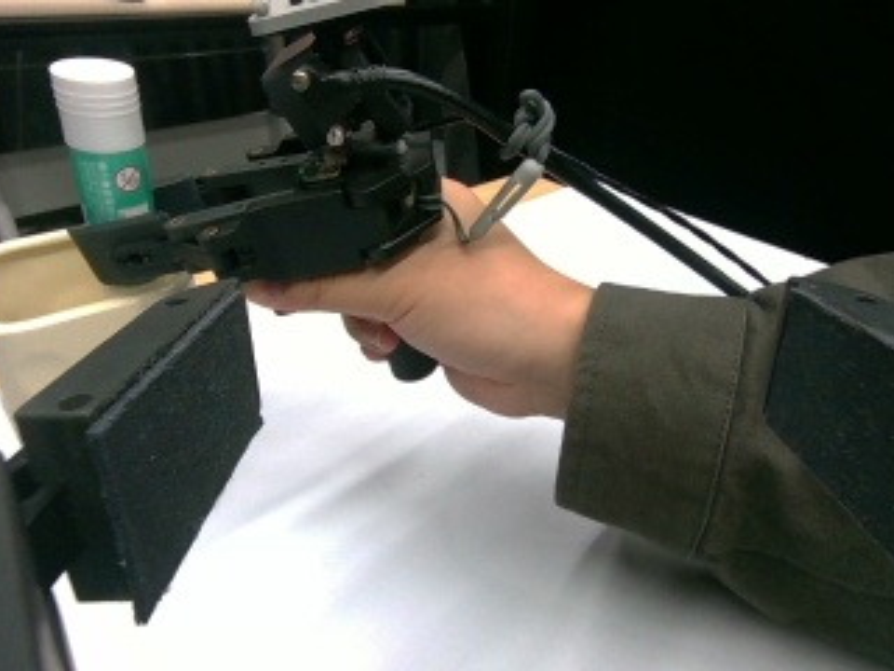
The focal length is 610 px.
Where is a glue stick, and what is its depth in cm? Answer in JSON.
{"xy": [99, 132], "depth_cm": 21.7}
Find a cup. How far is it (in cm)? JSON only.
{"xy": [32, 300], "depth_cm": 28.5}
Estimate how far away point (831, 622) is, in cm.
22.2
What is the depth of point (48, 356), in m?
0.232
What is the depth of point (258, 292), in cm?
22.7
